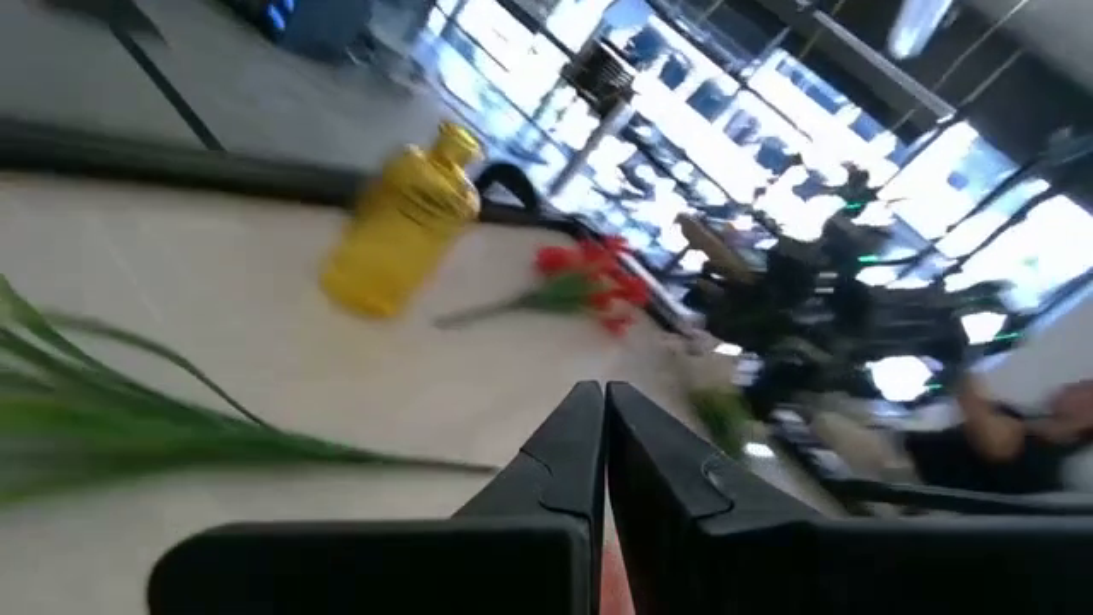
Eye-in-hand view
| the yellow vase len | 5.3 inches |
| the yellow vase width estimate | 2.5 inches |
